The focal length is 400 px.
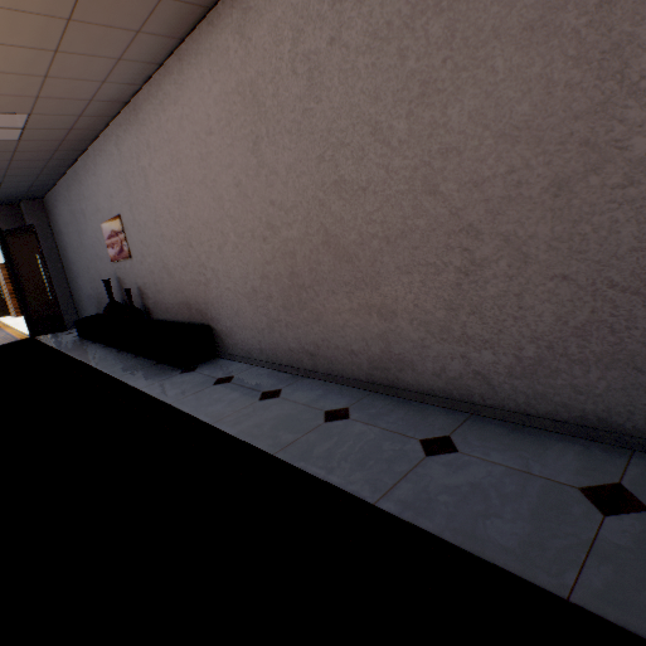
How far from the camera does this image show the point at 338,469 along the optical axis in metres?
2.11

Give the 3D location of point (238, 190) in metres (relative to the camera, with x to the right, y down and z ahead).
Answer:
(-0.74, -1.15, 3.45)

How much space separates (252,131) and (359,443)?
244cm

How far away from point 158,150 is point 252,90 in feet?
6.08

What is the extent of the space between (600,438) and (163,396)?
327 centimetres

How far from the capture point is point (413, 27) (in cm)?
199

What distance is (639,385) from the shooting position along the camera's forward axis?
1.78 meters

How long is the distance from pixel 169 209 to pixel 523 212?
12.5ft

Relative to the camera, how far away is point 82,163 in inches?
244

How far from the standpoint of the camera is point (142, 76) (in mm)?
3877

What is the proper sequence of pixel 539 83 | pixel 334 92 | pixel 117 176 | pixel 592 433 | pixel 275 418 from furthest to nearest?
pixel 117 176, pixel 275 418, pixel 334 92, pixel 592 433, pixel 539 83

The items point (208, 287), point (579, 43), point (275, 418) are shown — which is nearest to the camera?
point (579, 43)

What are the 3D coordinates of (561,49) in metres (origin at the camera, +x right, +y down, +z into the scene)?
(0.96, -1.10, 1.61)

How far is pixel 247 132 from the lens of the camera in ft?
10.3

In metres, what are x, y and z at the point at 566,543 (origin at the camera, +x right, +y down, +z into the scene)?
(0.84, 0.76, 1.45)

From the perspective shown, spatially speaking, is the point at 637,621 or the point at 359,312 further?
the point at 359,312

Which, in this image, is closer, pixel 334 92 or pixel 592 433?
pixel 592 433

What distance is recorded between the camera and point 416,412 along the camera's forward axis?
255 cm

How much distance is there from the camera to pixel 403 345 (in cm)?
265

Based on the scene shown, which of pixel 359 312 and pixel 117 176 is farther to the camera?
pixel 117 176

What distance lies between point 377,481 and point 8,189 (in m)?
8.83

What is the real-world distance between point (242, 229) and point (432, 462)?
2516 millimetres

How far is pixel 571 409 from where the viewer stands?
2018mm
